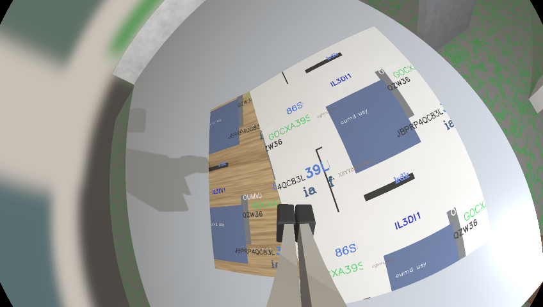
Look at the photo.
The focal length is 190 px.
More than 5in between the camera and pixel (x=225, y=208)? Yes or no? Yes.
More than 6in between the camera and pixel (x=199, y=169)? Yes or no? Yes.
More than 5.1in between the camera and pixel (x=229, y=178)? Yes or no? Yes.
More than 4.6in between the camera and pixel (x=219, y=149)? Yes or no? Yes.
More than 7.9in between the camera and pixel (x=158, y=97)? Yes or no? Yes.
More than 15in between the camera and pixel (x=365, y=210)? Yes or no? No.
